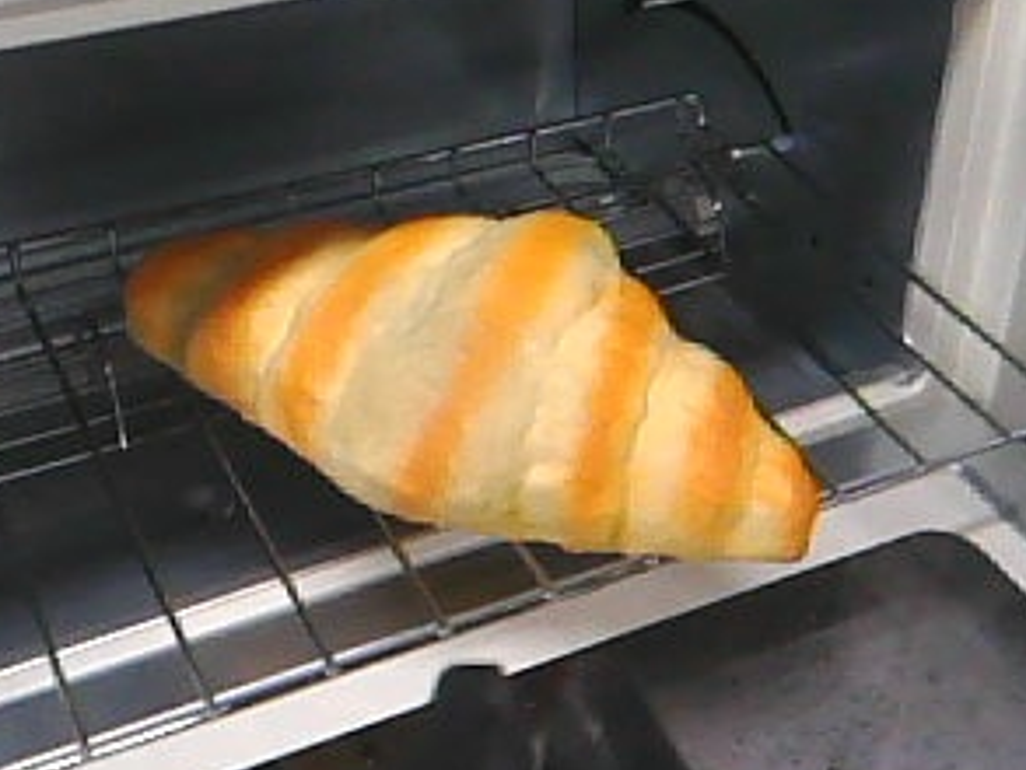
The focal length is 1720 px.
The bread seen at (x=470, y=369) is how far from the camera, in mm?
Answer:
330 mm
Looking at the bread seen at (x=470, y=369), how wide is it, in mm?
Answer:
62 mm
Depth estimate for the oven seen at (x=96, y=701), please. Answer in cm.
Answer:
36.0 cm
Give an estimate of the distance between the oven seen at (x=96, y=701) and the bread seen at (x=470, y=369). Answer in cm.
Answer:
11.0 cm
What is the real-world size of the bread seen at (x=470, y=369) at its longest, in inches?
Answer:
5.6 in
